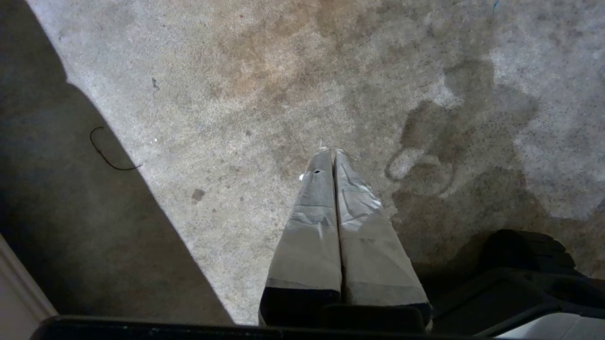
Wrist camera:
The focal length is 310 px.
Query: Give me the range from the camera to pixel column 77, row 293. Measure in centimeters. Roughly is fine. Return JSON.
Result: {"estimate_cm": 56}
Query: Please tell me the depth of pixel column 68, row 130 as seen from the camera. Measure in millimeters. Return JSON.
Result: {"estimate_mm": 500}
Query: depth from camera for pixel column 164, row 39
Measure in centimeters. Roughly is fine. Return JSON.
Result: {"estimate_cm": 46}
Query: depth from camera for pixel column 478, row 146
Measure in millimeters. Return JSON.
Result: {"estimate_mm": 482}
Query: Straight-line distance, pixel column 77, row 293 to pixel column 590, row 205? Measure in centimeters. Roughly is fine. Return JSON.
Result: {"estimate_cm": 90}
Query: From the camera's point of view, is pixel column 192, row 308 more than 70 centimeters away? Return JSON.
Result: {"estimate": false}
